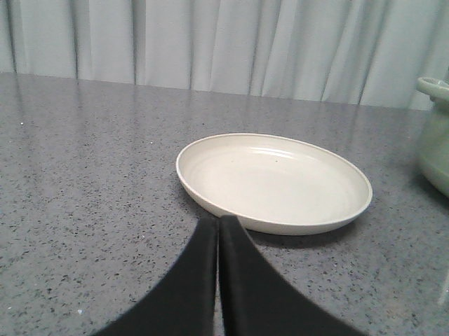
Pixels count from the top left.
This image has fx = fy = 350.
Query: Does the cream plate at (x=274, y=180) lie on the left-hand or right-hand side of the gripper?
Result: Right!
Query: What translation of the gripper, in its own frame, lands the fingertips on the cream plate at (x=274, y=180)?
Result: Right 6.9 cm; down 9.7 cm; forward 24.4 cm
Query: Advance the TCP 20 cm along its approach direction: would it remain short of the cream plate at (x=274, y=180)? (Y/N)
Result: Y
